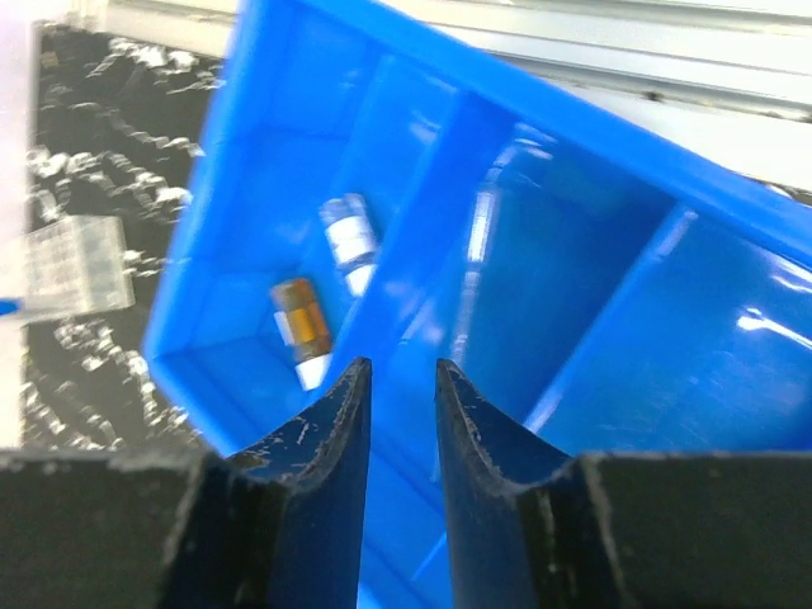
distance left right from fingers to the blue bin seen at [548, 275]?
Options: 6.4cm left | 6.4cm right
6.4cm right

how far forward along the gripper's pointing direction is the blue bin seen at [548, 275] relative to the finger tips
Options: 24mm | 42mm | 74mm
74mm

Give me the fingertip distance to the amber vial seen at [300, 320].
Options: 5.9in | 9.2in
5.9in

